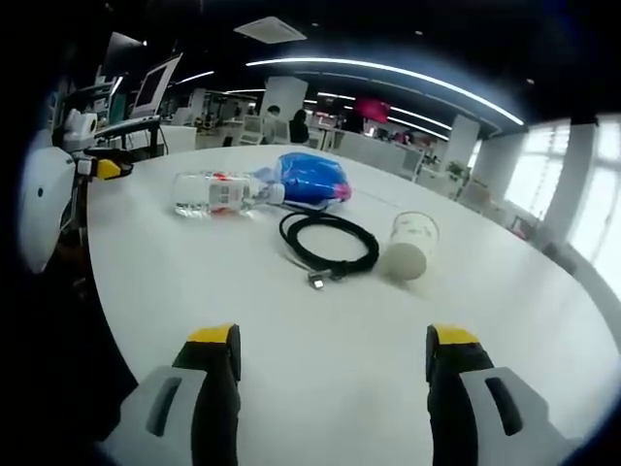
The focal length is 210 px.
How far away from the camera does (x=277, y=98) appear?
3.922m

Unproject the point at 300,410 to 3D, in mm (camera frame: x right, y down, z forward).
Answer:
(-18, 116, 99)

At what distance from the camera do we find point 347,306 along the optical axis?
19.8 cm

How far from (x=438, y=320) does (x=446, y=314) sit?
0.025 m

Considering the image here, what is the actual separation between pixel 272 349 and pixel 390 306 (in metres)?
0.135

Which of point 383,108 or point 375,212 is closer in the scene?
point 375,212

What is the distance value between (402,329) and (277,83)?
5.248 metres

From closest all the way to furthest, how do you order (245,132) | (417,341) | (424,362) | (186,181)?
(424,362) → (417,341) → (186,181) → (245,132)

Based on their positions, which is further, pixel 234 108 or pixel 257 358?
pixel 234 108

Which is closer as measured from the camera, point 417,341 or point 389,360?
point 389,360

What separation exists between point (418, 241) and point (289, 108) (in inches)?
196.88

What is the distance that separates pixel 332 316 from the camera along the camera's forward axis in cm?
18.2

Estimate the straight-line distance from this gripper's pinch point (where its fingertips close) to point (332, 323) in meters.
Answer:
0.053

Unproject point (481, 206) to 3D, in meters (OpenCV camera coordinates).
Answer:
(2.356, -0.458, 2.465)

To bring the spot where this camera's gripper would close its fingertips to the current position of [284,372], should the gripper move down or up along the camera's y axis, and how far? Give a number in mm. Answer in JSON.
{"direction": "down", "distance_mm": 43}

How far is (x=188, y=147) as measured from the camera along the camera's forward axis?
1.424 meters

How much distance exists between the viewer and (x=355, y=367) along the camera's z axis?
13.9cm

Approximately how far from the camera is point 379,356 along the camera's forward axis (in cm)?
15.2

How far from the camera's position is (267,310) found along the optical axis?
16.9 cm

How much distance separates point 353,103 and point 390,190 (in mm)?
4328

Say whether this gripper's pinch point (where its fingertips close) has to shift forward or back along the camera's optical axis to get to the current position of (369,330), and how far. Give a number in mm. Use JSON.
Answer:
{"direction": "forward", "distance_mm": 48}

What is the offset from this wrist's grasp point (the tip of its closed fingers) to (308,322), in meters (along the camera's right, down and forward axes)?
(-0.029, 0.021, 0.041)

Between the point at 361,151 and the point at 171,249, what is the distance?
1595mm

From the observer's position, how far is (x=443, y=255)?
0.359m

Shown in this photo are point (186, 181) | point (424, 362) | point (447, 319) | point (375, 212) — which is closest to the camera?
point (424, 362)

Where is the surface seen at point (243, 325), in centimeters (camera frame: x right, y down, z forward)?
(-7.0, 7.4, 14.7)

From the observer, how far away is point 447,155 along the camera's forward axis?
3.894 m
